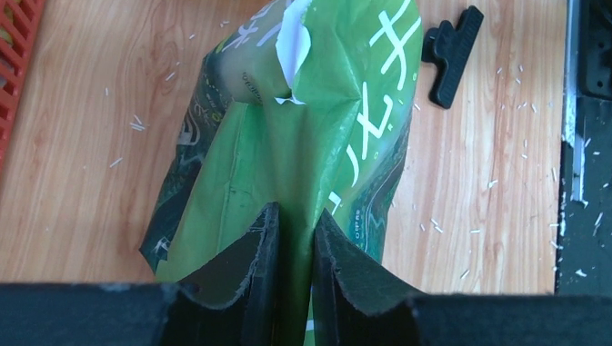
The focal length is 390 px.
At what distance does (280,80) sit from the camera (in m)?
0.137

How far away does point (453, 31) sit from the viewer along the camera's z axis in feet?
1.145

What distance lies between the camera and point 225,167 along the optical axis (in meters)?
0.162

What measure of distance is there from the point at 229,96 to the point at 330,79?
58 millimetres

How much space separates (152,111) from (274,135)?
20.8 cm

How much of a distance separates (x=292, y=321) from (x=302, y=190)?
40mm

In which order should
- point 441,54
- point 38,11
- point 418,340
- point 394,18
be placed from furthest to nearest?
point 441,54 > point 38,11 > point 394,18 > point 418,340

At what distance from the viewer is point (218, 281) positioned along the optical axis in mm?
77

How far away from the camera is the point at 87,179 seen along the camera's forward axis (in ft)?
0.973

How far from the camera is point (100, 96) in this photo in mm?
306

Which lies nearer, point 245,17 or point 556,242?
point 245,17

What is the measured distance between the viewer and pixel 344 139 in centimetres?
13.0

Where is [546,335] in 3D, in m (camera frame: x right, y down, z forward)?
(0.019, 0.013, 0.032)

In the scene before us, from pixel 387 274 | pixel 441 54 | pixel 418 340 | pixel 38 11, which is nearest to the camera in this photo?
pixel 418 340

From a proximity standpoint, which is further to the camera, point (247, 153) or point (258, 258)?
point (247, 153)

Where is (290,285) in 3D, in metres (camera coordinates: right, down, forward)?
(-0.005, 0.033, 0.116)

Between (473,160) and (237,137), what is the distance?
0.262 metres

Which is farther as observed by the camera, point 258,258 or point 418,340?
point 258,258

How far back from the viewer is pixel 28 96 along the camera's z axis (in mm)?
296

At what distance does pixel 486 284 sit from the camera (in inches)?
13.37

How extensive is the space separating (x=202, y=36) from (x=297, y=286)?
0.890 ft

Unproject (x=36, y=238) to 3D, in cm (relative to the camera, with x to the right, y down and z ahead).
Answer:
(-19.9, 4.9, 28.5)

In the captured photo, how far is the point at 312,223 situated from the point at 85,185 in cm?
24.5
